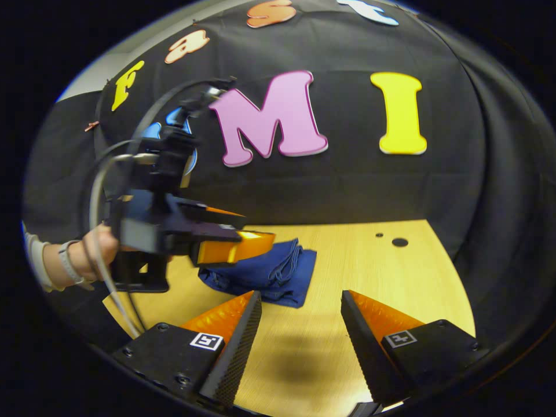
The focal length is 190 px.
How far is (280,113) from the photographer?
0.466 m

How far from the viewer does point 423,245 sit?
39.1 cm

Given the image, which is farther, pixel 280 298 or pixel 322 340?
pixel 280 298

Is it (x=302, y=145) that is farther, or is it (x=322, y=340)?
(x=302, y=145)

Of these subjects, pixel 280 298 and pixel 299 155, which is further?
pixel 299 155

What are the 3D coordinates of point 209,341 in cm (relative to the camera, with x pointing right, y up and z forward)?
(-3.7, -7.5, 6.5)

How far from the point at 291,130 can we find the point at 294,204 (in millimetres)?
275

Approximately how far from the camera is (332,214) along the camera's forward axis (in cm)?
60.9

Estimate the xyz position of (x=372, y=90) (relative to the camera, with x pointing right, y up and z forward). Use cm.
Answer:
(24.6, 37.1, 35.9)

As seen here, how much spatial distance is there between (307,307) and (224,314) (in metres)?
0.287

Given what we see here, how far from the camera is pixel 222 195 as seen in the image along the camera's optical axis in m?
0.692

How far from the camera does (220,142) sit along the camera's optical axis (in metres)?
0.568

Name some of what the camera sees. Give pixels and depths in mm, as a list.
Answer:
- table [386, 272]: 357 mm

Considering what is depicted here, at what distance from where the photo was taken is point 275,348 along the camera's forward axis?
0.243 metres

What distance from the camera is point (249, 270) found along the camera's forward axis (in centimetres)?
44.2

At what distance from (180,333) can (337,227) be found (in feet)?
1.984

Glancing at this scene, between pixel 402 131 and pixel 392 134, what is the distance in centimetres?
3.3

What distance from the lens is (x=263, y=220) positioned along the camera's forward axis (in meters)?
0.706
